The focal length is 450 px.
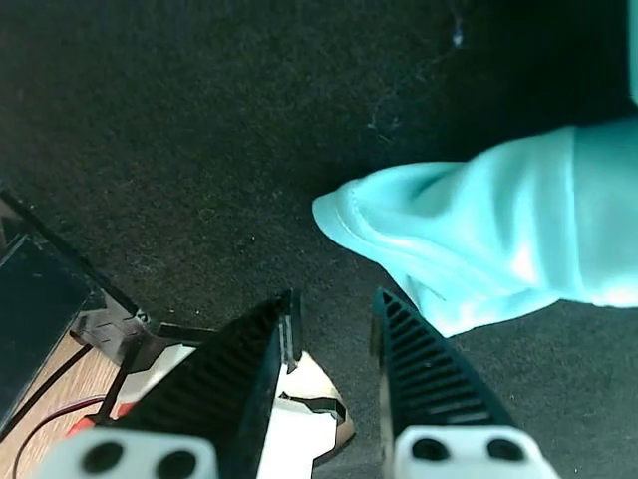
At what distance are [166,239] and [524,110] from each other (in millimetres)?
132

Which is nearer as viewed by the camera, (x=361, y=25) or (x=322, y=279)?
(x=361, y=25)

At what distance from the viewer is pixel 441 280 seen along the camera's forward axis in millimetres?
156

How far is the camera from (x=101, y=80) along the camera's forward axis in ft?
0.46

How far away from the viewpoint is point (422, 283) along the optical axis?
0.535 ft

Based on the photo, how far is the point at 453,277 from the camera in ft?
0.50

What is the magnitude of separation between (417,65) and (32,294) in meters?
0.17

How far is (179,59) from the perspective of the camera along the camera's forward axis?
133mm

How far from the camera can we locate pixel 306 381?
0.23m

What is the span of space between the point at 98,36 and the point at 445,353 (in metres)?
0.13

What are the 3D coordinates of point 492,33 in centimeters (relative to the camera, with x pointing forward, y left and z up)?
(11.9, -4.7, 5.2)

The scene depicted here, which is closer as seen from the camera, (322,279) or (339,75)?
(339,75)

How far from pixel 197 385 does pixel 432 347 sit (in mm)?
53

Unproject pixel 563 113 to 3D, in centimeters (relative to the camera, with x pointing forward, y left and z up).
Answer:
(13.0, -7.1, 3.4)

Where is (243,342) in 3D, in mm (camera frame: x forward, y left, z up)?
(107, 17, -26)

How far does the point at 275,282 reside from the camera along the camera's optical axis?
0.18 meters

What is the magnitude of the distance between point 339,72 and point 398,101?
0.75 inches

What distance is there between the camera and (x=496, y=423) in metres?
0.08

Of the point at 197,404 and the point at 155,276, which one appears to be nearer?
the point at 197,404

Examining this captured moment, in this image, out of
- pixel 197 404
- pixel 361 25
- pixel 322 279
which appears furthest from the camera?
pixel 322 279

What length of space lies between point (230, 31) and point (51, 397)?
9.17 inches

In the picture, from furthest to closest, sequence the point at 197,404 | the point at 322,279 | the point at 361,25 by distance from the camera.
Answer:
the point at 322,279 → the point at 361,25 → the point at 197,404

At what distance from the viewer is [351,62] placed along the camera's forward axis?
12.8cm
